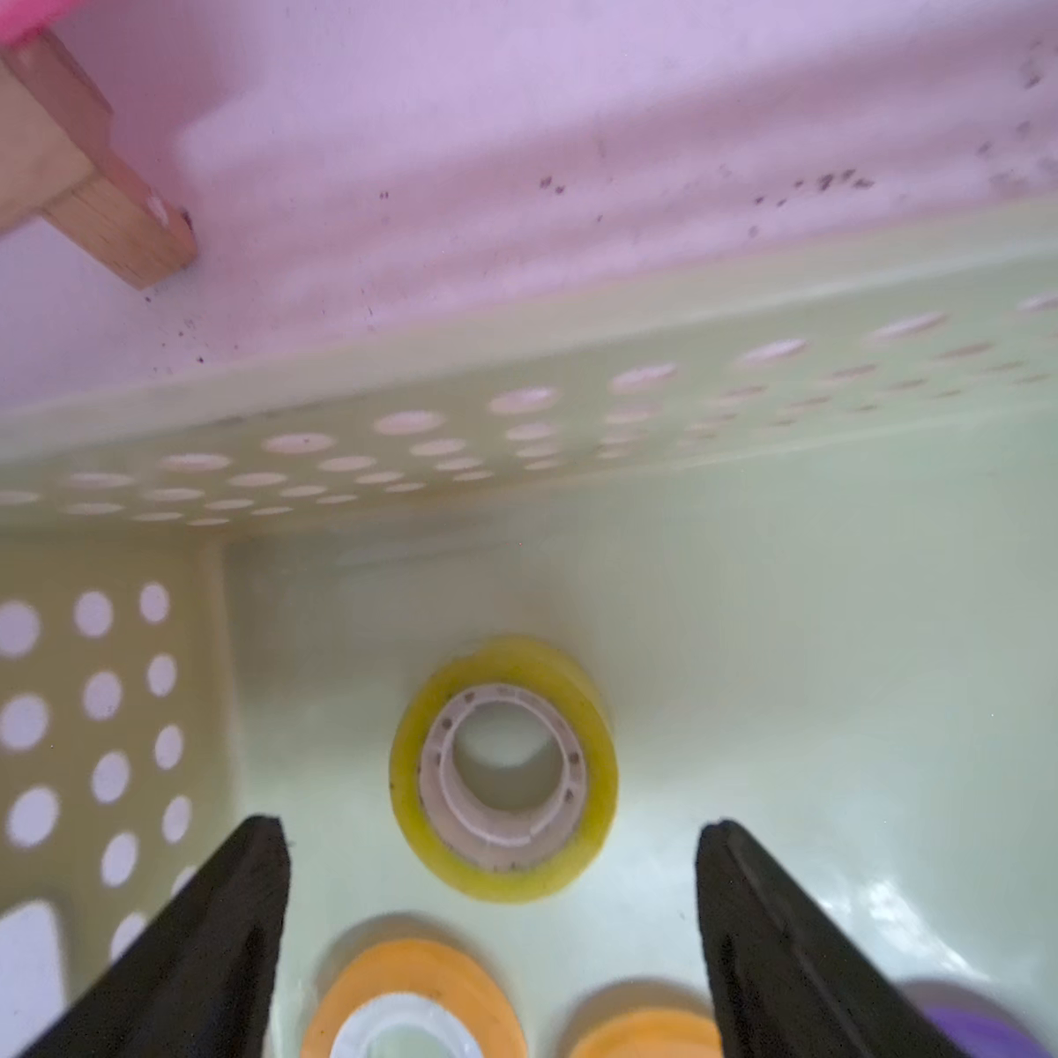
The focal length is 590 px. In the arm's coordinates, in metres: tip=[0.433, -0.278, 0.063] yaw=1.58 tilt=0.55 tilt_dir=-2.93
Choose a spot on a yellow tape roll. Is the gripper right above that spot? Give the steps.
Yellow tape roll: at (508, 857)
Spot straight below the gripper: (519, 761)
Gap right in the picture ≈ -0.001 m
Gap up in the picture ≈ -0.014 m
Picture right, in the arm's axes = (cos(yaw), sin(yaw)) = (cos(1.58), sin(1.58)) = (-0.009, 1.000)
Picture up, in the arm's axes = (-sin(yaw), cos(yaw)) = (-1.000, -0.009)
Move = gap right × picture right + gap up × picture up = -0.001 × (-0.009, 1.000) + (-0.014) × (-1.000, -0.009) = (0.014, -0.001) m
Target = tip + move = (0.433, -0.278) + (0.014, -0.001) = (0.447, -0.279) m
Length of the move = √(0.014² + (-0.001)²) = 0.014 m
Lined up (within 0.02 m)? 0.014 < 0.02, so yes
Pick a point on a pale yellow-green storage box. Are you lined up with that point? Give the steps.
Pale yellow-green storage box: at (908, 501)
Spot straight below the gripper: (519, 761)
Gap right in the picture ≈ 0.087 m
Gap up in the picture ≈ 0.057 m
Picture right, in the arm's axes = (cos(yaw), sin(yaw)) = (cos(1.58), sin(1.58)) = (-0.009, 1.000)
Picture up, in the arm's axes = (-sin(yaw), cos(yaw)) = (-1.000, -0.009)
Move = gap right × picture right + gap up × picture up = 0.087 × (-0.009, 1.000) + 0.057 × (-1.000, -0.009) = (-0.058, 0.086) m
Target = tip + move = (0.433, -0.278) + (-0.058, 0.086) = (0.375, -0.192) m
Length of the move = √((-0.058)² + 0.086²) = 0.104 m
Lined up (within 0.02 m)? 0.104 ≥ 0.02, so no
